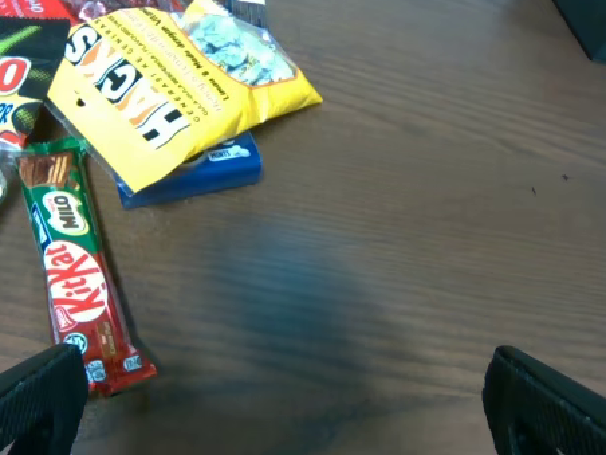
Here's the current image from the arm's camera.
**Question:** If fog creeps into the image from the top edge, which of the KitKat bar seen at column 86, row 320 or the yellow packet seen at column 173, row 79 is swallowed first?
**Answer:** the yellow packet

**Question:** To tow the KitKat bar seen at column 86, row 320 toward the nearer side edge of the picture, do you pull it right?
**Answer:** no

